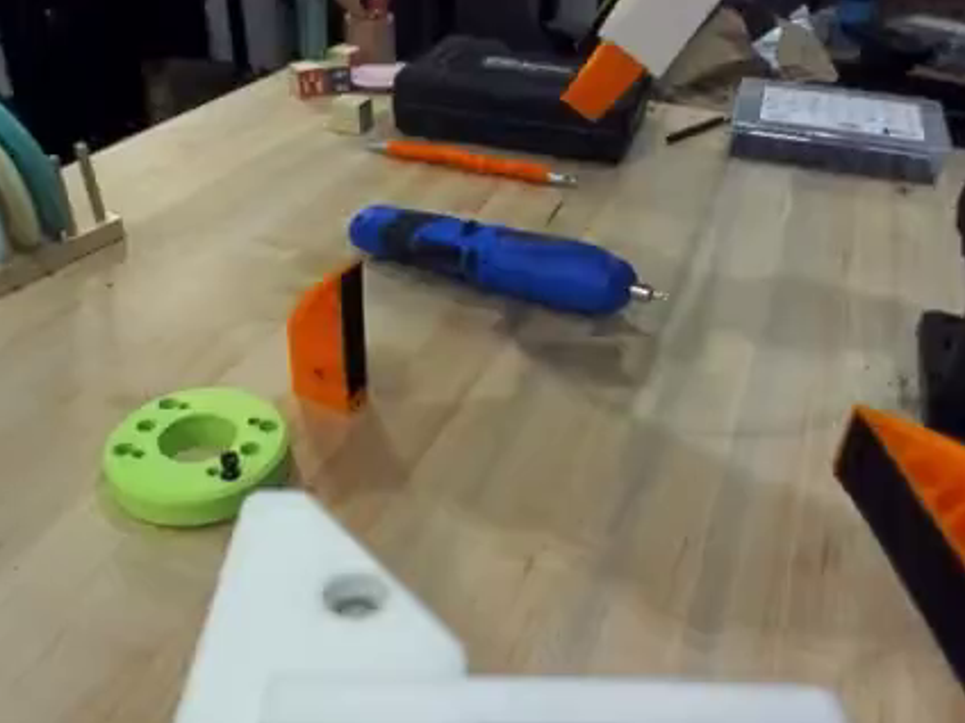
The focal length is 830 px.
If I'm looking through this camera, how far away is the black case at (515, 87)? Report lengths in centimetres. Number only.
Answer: 77.4
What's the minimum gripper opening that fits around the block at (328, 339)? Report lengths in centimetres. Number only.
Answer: 4.2
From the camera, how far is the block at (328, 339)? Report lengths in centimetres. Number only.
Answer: 44.0
